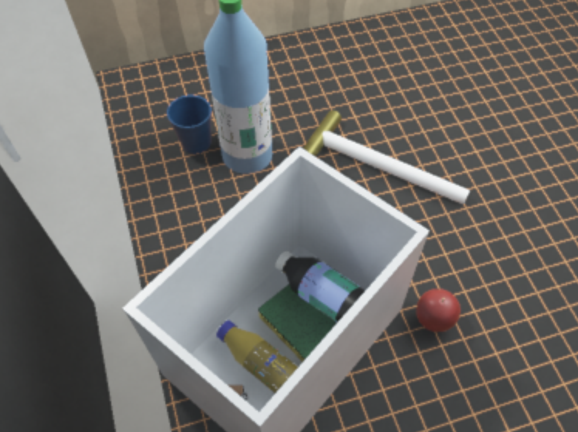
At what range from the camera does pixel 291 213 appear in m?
0.842

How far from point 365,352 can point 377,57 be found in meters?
0.621

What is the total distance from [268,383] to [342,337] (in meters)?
0.185

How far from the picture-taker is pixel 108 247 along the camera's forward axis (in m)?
1.971

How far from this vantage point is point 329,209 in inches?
31.47

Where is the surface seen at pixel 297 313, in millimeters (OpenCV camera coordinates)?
(12, 141, 839)

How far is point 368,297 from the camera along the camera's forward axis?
0.644 meters

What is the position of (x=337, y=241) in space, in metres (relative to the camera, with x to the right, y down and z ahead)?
(0.070, 0.037, 0.845)

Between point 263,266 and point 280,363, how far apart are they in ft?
0.510

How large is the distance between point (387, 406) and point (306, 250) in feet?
0.898

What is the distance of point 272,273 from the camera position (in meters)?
0.909

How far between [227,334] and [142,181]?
34.3 centimetres

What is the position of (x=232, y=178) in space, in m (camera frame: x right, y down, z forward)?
(-0.096, -0.064, 1.020)

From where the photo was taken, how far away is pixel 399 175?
3.287 ft

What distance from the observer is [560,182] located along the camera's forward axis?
1.007 metres

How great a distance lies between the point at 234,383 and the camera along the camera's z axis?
810mm

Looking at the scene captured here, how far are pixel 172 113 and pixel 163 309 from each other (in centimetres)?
43.1

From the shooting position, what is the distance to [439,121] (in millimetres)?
1090
